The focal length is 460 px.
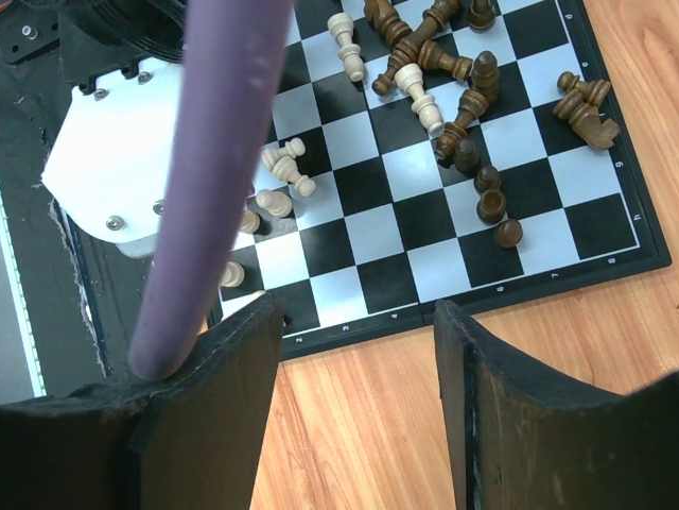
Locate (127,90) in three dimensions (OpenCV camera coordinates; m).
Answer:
(-0.082, -0.064, 0.183)

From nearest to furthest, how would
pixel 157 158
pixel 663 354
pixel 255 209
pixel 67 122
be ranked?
pixel 157 158 < pixel 67 122 < pixel 663 354 < pixel 255 209

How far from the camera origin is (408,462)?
0.930 ft

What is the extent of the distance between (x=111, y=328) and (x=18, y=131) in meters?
0.186

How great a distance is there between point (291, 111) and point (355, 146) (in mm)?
53

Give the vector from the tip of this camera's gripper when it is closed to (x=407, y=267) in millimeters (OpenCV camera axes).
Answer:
(37, -10, 128)

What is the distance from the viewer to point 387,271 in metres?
0.281

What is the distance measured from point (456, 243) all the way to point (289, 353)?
0.414 ft

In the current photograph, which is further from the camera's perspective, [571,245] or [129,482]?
[571,245]

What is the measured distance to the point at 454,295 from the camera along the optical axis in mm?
268

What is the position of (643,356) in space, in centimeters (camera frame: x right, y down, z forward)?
(17.6, 5.9, 25.0)

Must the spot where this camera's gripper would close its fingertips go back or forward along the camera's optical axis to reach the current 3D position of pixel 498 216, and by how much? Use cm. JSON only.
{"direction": "forward", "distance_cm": 9.9}

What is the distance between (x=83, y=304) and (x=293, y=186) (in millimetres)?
191

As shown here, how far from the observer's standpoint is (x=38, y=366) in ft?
1.205

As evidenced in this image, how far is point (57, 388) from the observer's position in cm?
36.0

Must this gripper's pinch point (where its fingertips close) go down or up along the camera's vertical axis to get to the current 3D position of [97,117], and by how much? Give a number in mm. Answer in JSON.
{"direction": "up", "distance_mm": 69}

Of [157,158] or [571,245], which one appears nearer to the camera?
[157,158]

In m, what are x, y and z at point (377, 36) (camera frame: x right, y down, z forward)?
(0.025, -0.143, 0.295)

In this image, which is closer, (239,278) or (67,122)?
(67,122)

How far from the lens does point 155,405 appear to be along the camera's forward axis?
0.221ft

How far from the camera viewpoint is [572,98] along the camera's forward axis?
242 mm

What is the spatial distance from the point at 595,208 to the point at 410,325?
12.7 cm

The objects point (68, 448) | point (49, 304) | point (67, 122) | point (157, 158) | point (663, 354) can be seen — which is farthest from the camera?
point (49, 304)

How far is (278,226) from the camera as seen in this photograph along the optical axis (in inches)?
11.95

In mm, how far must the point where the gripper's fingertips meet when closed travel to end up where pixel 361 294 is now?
135

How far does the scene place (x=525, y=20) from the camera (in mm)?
268

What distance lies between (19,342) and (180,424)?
14.80 inches
